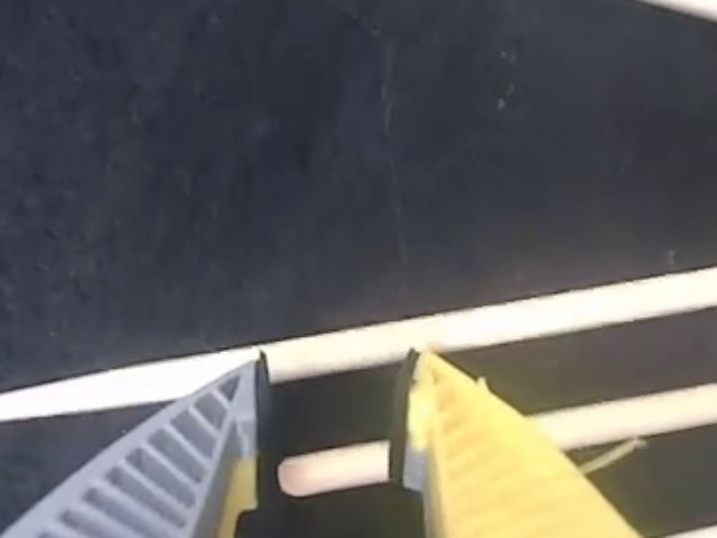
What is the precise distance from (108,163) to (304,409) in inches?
1.84

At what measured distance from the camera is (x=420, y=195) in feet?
0.443

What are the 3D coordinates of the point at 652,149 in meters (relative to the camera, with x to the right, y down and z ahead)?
(0.044, -0.018, 0.136)

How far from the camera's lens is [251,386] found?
0.393ft

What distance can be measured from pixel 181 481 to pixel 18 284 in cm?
4.8

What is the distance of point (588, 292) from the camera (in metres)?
0.136

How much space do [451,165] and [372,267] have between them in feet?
0.063

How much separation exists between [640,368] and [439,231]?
37mm

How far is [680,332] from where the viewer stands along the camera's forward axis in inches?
5.42

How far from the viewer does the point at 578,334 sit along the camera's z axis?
137mm

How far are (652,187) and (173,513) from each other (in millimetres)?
84

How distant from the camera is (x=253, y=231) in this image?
134 mm

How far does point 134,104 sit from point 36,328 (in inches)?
1.42

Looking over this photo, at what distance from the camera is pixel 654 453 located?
13.8cm

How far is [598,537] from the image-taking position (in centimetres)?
9.2

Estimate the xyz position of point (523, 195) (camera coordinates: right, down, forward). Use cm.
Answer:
(2.5, -1.1, 13.6)

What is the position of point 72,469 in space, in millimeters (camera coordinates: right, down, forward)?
(-43, 30, 135)

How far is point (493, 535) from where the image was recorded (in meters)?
0.093
